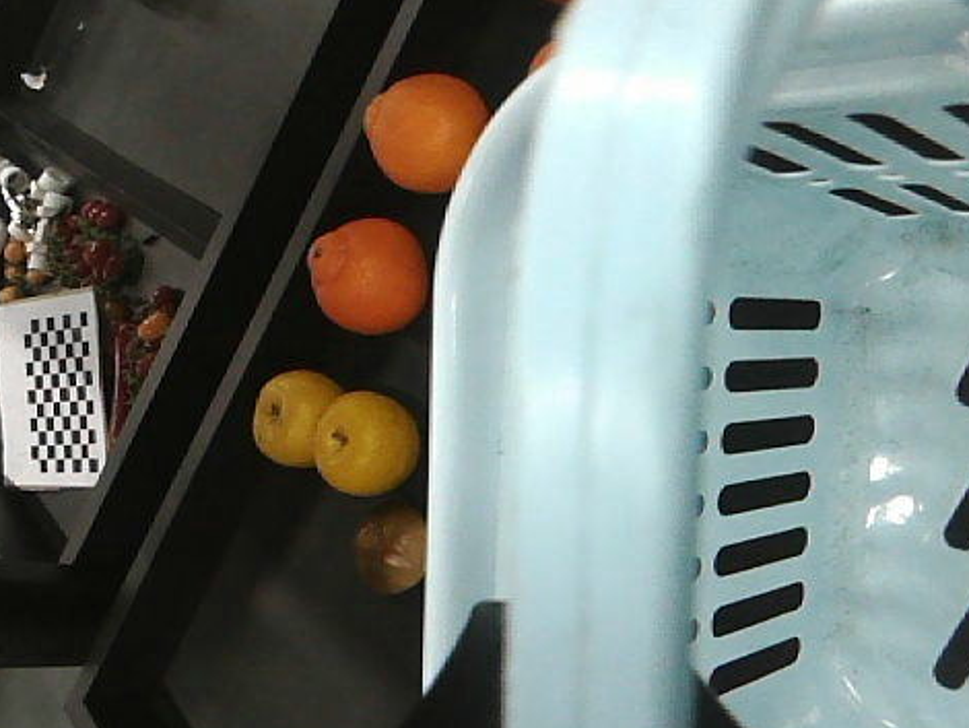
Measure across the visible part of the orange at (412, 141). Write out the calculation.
Physical size ≈ 9.1 cm
Edge pixels: (392, 181), (447, 75)
Size in pixels = √((447 − 392)² + (181 − 75)²) = 119 px
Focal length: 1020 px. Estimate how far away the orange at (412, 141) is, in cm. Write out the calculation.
Depth = focal length × physical size / size in pixels = 1020 × 9.1 / 119 = 78.0 cm
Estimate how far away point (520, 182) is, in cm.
21.6
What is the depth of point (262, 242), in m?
0.925
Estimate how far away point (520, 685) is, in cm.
7.8
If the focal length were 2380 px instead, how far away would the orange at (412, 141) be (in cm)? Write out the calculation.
Depth = focal length × physical size / size in pixels = 2380 × 9.1 / 119 = 182.0 cm
